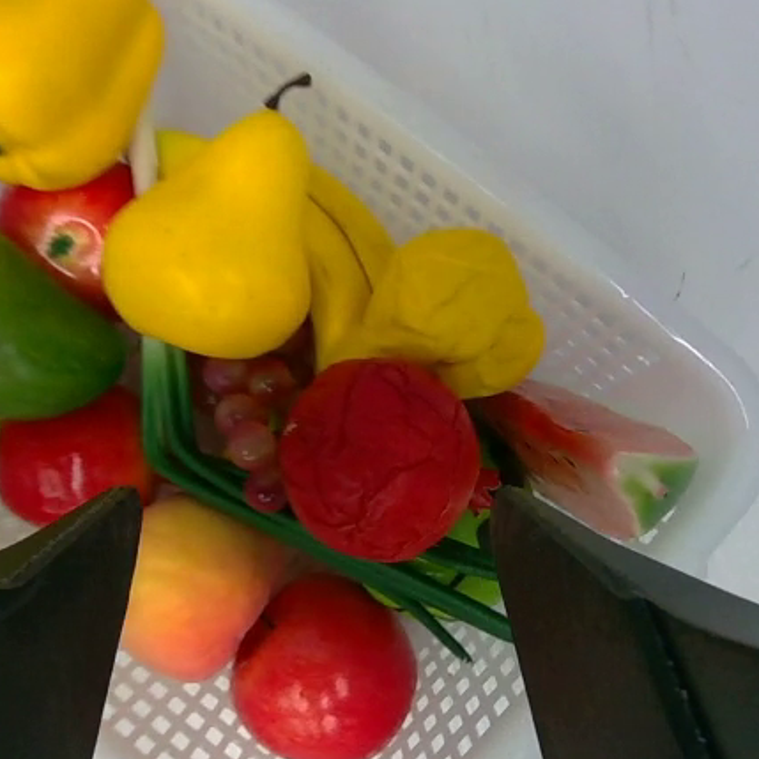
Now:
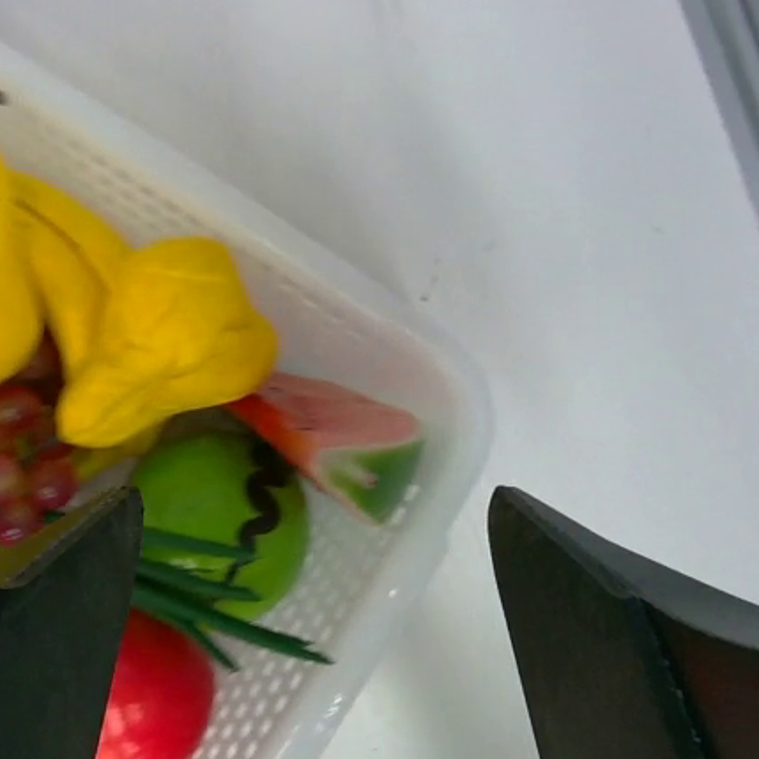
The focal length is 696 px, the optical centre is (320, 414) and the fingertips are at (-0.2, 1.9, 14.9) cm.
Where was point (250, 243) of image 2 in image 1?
[527, 237]
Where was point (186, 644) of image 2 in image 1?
[395, 630]
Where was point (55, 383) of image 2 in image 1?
[305, 360]
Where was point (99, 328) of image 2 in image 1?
[364, 312]
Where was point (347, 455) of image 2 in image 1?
[641, 461]
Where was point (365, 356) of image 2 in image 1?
[626, 363]
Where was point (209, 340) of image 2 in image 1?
[490, 330]
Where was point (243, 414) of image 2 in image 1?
[494, 413]
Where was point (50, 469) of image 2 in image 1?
[297, 443]
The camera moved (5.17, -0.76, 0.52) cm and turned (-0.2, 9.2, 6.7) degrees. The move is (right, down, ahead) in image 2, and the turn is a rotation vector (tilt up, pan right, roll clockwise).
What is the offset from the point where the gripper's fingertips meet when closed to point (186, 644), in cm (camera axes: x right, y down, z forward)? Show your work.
Match in image 1: (395, 630)
Lens distortion: small
Corrected for the turn = (395, 630) rotated by (0.2, -9.2, -6.7) degrees = (307, 622)
Shift in x = 307 - 186 = 121 px
Pixels from centre = 307 - 320 = -13 px
Depth = (focal length * move right - pixels from centre * move ahead) / shift = (696 * 5.17 - (-13) * 0.52) / 121 = (3598.32 - (-6.76)) / 121 = 3605.08 / 121 = 29.8 cm
Right of the camera = (x - centre x) * depth / focal length = (186 - 320) * 29.8 / 696 = -5.7 cm
Down from the camera = (y - centre y) * depth / focal length = (644 - 414) * 29.8 / 696 = 9.8 cm
From the fingertips = (right, down, depth) - fingertips = (-5.7, 9.8, 29.8) - (-0.2, 1.9, 14.9) = (-5.5, 7.9, 14.9) cm
Would the fingertips close on that exact spot? no
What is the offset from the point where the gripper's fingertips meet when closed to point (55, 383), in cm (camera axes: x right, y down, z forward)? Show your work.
Match in image 1: (305, 360)
Lens distortion: small
Corrected for the turn = (305, 360) rotated by (0.2, -9.2, -6.7) degrees = (186, 365)
Shift in x = 186 - 55 = 131 px
Pixels from centre = 186 - 320 = -134 px
Depth = (focal length * move right - pixels from centre * move ahead) / shift = (696 * 5.17 - (-134) * 0.52) / 131 = (3598.32 - (-69.68)) / 131 = 3668 / 131 = 28.0 cm
Right of the camera = (x - centre x) * depth / focal length = (55 - 320) * 28.0 / 696 = -10.7 cm
Down from the camera = (y - centre y) * depth / focal length = (383 - 414) * 28.0 / 696 = -1.2 cm
From the fingertips = (right, down, depth) - fingertips = (-10.7, -1.2, 28.0) - (-0.2, 1.9, 14.9) = (-10.5, -3.1, 13.1) cm
Would the fingertips close on that exact spot? no
